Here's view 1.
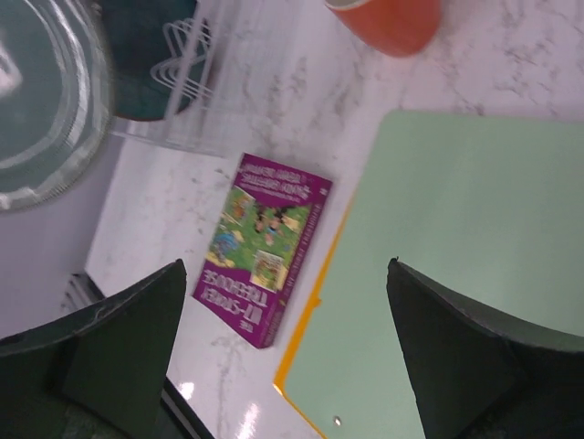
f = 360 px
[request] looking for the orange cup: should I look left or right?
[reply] right
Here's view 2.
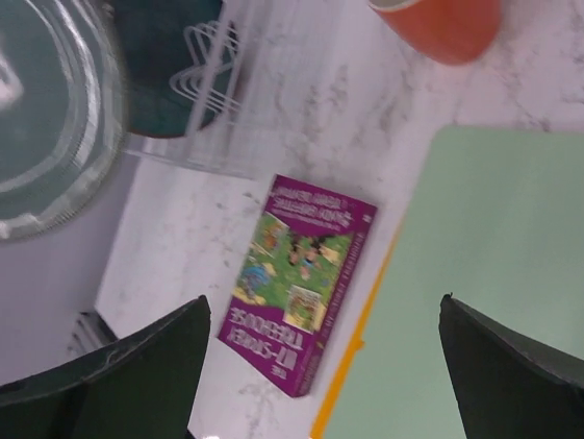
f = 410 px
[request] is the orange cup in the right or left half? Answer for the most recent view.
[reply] right
